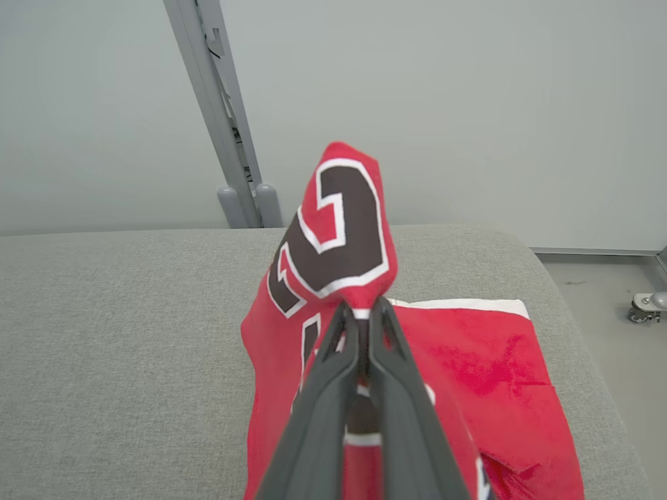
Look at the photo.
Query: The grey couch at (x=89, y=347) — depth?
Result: 32 cm
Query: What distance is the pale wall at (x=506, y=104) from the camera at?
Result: 55 cm
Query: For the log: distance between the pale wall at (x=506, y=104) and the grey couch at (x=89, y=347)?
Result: 63 cm
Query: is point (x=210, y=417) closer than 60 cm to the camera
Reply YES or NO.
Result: YES
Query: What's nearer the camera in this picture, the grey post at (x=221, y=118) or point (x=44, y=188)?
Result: The grey post at (x=221, y=118)
